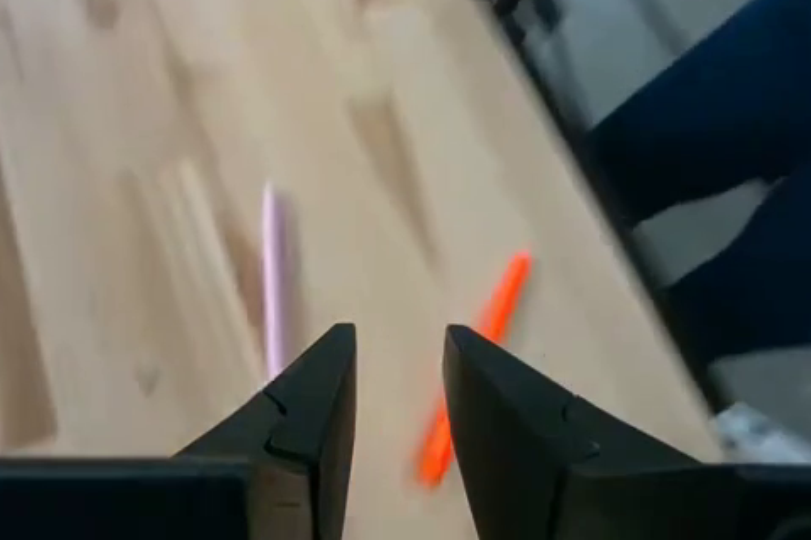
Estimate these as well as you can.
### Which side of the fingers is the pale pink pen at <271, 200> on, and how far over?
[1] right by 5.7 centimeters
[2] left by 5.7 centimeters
2

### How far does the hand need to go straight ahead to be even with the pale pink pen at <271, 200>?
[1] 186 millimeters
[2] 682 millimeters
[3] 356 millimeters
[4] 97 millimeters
1

